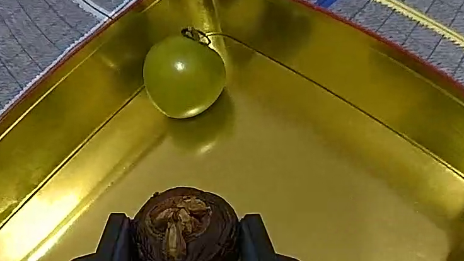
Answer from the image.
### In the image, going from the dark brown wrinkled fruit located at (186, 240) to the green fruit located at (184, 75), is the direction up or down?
Up.

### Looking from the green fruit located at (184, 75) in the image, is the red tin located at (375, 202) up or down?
Down.

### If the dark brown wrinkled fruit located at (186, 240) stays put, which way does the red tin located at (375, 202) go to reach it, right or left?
Left.

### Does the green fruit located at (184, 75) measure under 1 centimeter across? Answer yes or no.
No.

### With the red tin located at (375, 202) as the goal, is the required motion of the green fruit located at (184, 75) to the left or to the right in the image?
Right.

